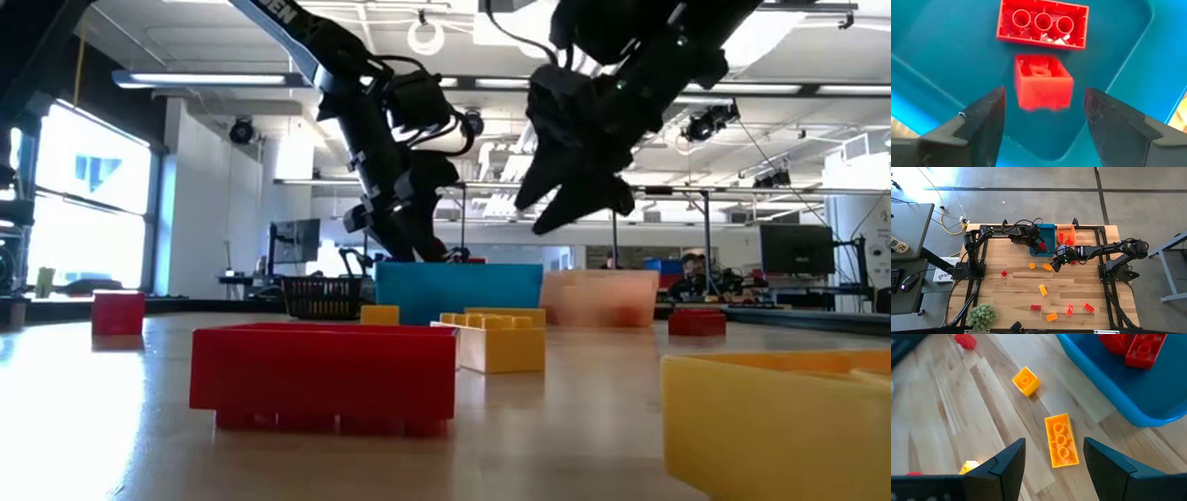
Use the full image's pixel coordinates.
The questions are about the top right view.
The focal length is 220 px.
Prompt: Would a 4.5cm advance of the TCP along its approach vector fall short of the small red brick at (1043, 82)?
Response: Nope.

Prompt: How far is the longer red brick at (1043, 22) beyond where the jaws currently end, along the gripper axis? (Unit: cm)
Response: Roughly 6.5cm ahead of the tips.

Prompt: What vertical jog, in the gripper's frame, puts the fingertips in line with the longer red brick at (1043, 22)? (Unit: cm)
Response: You need 2.7cm up.

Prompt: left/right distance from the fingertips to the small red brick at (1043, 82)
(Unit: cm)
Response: Around 0.2cm to the left.

